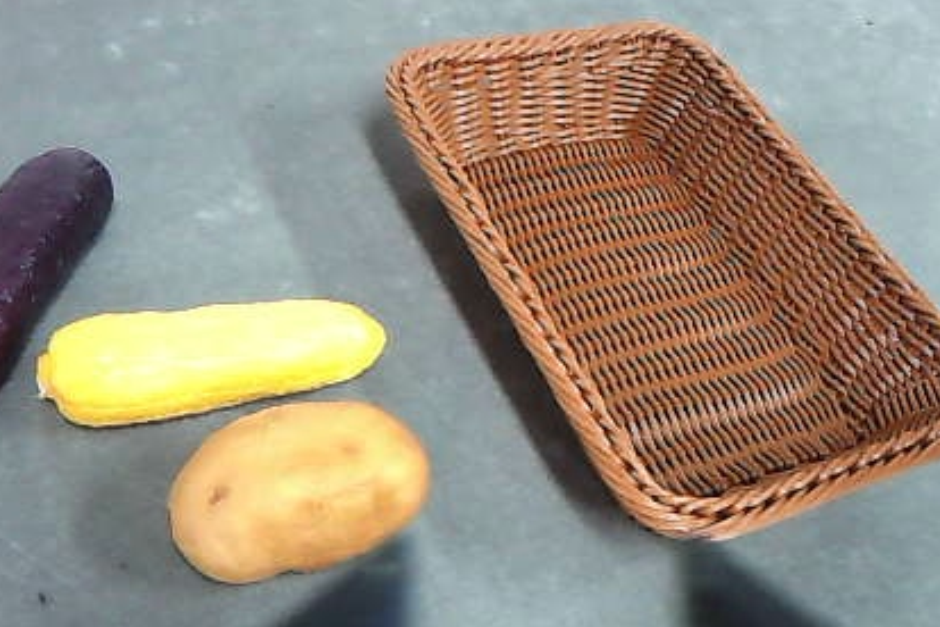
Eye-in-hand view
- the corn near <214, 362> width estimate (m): 0.042
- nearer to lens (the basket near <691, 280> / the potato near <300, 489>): potato
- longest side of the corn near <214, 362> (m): 0.134
